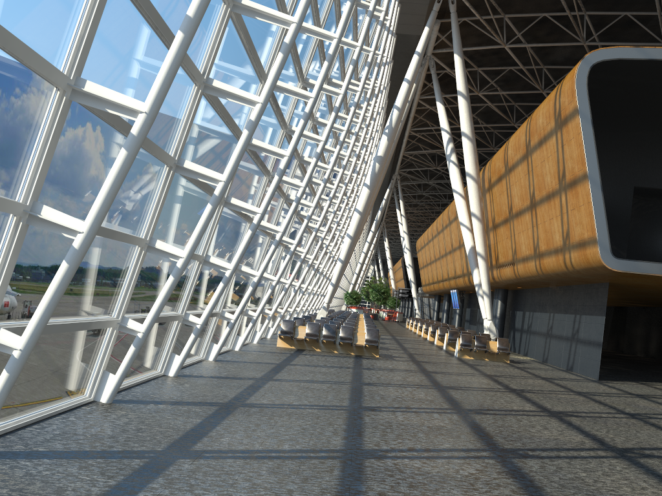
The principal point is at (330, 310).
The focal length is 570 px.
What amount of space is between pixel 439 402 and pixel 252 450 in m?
5.22

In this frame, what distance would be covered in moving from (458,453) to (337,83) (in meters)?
11.7

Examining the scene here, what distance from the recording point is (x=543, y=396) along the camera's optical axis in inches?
497

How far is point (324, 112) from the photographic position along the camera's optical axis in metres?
17.0

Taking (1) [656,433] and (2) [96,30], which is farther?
(1) [656,433]

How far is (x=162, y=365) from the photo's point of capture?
10.3m

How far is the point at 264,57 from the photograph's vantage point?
974cm

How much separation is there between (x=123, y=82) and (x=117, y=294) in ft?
8.99

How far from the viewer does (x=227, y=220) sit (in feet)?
36.3

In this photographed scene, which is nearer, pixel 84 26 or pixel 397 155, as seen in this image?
pixel 84 26

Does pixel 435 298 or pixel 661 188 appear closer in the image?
pixel 661 188

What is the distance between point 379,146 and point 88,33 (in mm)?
20242

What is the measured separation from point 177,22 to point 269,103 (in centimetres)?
476

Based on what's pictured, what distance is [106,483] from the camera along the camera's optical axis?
4.63 meters

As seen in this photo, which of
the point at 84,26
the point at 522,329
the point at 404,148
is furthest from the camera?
the point at 404,148

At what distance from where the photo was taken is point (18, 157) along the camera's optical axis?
4.60m

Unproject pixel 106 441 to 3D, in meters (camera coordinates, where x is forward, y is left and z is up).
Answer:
(5.81, 2.28, -1.34)

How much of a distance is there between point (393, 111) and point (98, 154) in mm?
19782

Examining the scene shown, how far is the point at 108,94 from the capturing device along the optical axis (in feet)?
15.8

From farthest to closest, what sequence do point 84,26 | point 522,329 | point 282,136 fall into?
point 522,329
point 282,136
point 84,26

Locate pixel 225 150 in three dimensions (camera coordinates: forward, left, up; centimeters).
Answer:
(950, 175, 266)

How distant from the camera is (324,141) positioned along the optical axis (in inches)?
502

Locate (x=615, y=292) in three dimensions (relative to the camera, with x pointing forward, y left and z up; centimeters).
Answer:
(2237, -1115, 67)
